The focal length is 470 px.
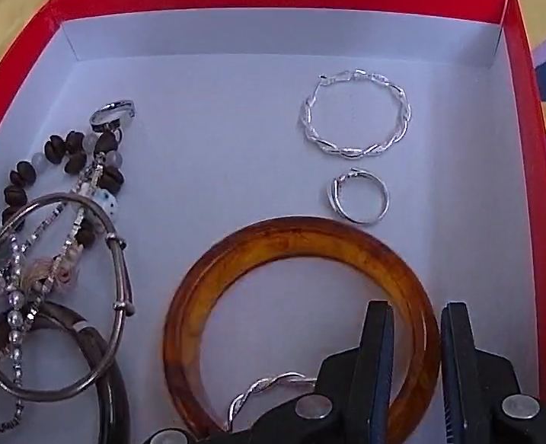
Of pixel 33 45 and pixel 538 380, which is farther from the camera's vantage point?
pixel 33 45

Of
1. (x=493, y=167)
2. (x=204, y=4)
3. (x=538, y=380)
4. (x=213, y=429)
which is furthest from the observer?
(x=204, y=4)

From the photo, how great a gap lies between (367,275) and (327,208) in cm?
2.8

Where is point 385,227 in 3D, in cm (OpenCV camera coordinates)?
(3.5, 0.2, 14.4)

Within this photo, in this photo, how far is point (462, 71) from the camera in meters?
0.164

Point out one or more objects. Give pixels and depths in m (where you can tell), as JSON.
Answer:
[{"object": "amber bangle", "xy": [284, 245]}, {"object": "twisted silver bracelet", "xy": [356, 123]}, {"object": "red box", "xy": [539, 164], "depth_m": 0.109}, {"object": "ring", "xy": [360, 197]}]

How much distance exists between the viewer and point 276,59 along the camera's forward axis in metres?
0.186

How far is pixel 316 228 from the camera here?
0.140 m

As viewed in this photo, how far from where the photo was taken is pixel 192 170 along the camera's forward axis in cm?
16.8

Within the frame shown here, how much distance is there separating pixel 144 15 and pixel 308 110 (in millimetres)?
86

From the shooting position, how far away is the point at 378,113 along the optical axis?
0.166m

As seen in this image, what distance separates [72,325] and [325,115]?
11.5 centimetres

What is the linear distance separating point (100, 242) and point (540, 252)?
13.9cm

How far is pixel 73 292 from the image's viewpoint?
0.495ft

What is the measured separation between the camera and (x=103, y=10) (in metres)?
0.186

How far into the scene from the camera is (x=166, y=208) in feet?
0.531

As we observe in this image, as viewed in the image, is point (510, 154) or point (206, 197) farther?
point (206, 197)

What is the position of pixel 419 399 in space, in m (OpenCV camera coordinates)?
(0.034, 0.044, 0.106)
